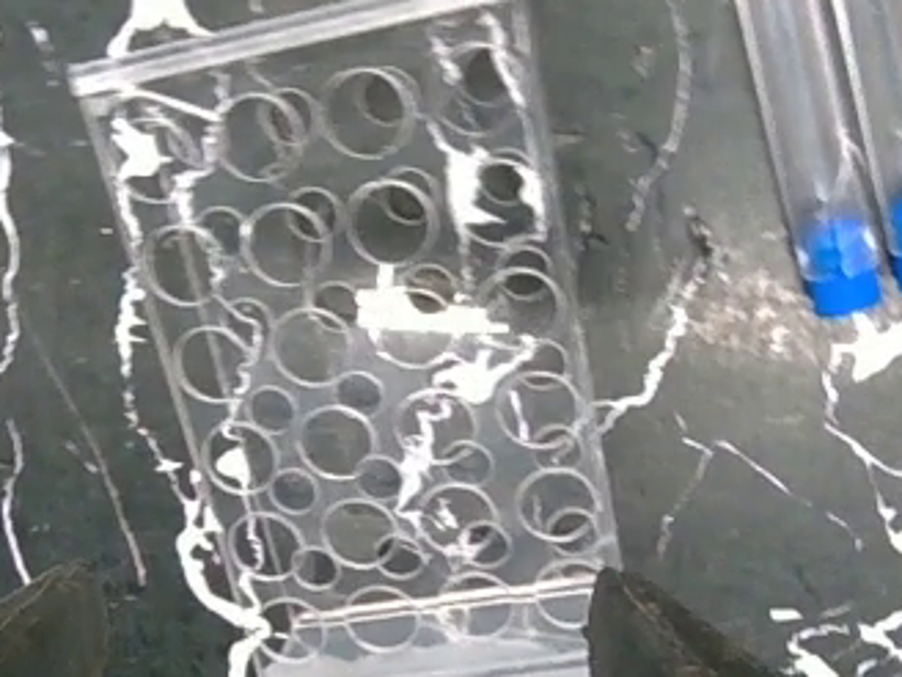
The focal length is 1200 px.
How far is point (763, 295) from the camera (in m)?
0.23
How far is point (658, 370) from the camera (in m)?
0.24
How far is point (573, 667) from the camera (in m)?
0.24
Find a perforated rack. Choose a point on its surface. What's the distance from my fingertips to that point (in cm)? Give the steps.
Where the fingertips would meet: pixel (337, 594), depth: about 14.9 cm
Perforated rack: pixel (323, 144), depth: about 23.0 cm
Ahead = object depth - fingertip depth = 23.0 - 14.9 = 8.1 cm
Right of the fingertips: about -0.7 cm
Down from the fingertips: about -7.7 cm
Straight-line distance = sqrt(ahead^2 + right^2 + down^2) = sqrt(8.1^2 + (-0.7)^2 + (-7.7)^2) = 11.2 cm
